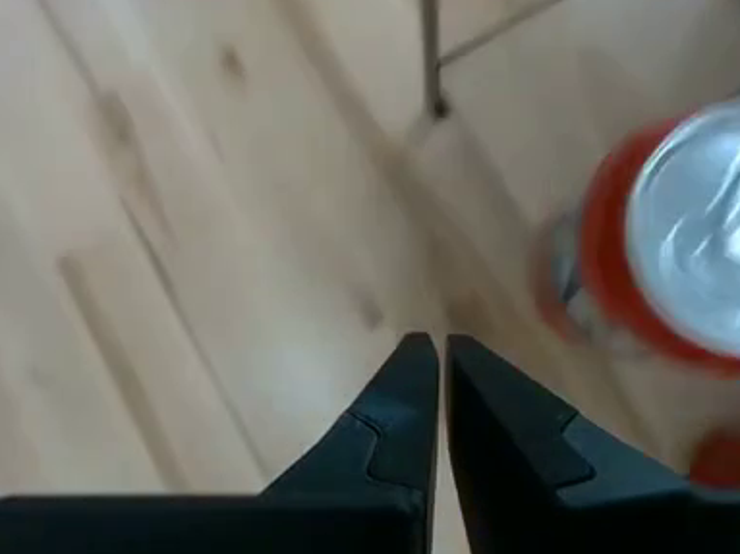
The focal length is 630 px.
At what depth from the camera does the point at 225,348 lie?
0.309m

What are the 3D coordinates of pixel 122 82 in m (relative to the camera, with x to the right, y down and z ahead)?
(-0.128, -0.101, 0.326)

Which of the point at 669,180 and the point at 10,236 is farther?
the point at 10,236

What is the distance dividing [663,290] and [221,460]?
23.4cm

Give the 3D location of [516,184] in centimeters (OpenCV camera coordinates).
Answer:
(6.1, -3.8, 25.7)

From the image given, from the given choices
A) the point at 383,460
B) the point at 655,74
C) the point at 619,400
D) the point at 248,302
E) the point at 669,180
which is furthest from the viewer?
the point at 248,302

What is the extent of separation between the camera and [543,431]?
7.0 centimetres

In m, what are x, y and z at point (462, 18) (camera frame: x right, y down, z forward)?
(0.047, -0.130, 0.311)

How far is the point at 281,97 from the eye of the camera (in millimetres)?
317

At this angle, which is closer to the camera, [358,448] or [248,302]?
[358,448]

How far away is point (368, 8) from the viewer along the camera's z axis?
0.316 metres

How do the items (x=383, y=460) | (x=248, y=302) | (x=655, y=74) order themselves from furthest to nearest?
(x=248, y=302) > (x=655, y=74) > (x=383, y=460)

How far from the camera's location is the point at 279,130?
31.5cm

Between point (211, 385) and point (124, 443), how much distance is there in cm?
5.1

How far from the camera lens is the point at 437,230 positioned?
303 millimetres

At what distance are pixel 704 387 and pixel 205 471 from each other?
22.4cm

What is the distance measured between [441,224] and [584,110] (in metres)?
0.084

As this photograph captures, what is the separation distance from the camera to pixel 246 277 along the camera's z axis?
0.311 meters

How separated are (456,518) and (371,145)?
0.595 ft

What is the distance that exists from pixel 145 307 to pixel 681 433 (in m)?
0.247

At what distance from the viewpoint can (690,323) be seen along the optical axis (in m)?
0.131

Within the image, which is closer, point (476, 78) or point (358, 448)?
point (358, 448)

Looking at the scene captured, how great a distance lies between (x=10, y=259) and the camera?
0.324 meters
